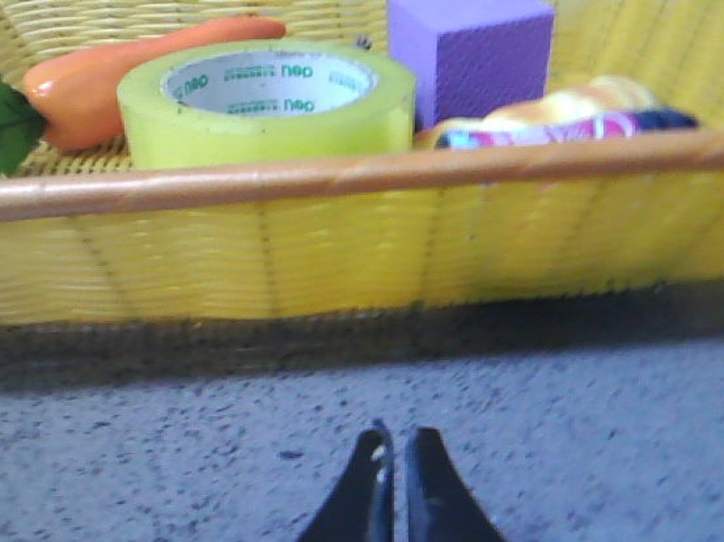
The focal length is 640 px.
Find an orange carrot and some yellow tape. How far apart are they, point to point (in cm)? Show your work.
Orange carrot: pixel (71, 88), depth ~ 29.2 cm
Yellow tape: pixel (244, 101), depth ~ 29.1 cm
Gap across the image ~ 7.8 cm
Depth gap = 29.2 - 29.1 = 0.1 cm
Straight-line distance = sqrt(gap across the image**2 + depth gap**2) = sqrt(7.8**2 + 0.1**2) = 7.8 cm
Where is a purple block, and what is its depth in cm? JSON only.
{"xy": [475, 53], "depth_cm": 29.4}
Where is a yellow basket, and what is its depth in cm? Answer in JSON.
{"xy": [83, 238], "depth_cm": 16.1}
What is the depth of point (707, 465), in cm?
17.5
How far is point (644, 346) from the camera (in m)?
0.213
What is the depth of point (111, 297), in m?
0.189
